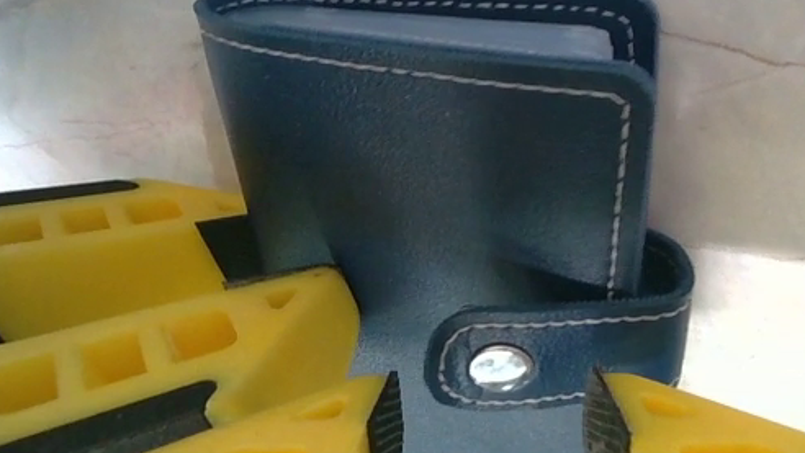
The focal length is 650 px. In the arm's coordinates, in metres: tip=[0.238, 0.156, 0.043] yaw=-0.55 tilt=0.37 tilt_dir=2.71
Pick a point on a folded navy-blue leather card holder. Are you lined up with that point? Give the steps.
Folded navy-blue leather card holder: pixel (440, 198)
Where the gripper would land: (504, 379)
Gap right in the image ≈ -0.013 m
Gap up in the image ≈ 0.024 m
Image right, in the arm's axes = (cos(yaw), sin(yaw)) = (cos(-0.55), sin(-0.55)) = (0.853, -0.523)
Image up, in the arm's axes = (-sin(yaw), cos(yaw)) = (0.523, 0.853)
Move = gap right * image right + gap up * image up = -0.013 * (0.853, -0.523) + 0.024 * (0.523, 0.853) = (0.001, 0.027) m
Goal = tip + move = (0.238, 0.156) + (0.001, 0.027) = (0.239, 0.183) m
Distance to move = sqrt(0.001^2 + 0.027^2) = 0.027 m
Lined up (within 0.02 m)? 0.027 >= 0.02, so no
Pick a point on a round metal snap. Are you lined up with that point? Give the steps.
Round metal snap: pixel (501, 368)
Where the gripper would land: (504, 379)
Gap right in the image ≈ -0.001 m
Gap up in the image ≈ 0.001 m
Image right, in the arm's axes = (cos(yaw), sin(yaw)) = (cos(-0.55), sin(-0.55)) = (0.853, -0.523)
Image up, in the arm's axes = (-sin(yaw), cos(yaw)) = (0.523, 0.853)
Move = gap right * image right + gap up * image up = -0.001 * (0.853, -0.523) + 0.001 * (0.523, 0.853) = (0.000, 0.001) m
Goal = tip + move = (0.238, 0.156) + (0.000, 0.001) = (0.238, 0.157) m
Distance to move = sqrt(0.000^2 + 0.001^2) = 0.001 m
Lined up (within 0.02 m)? 0.001 < 0.02, so yes
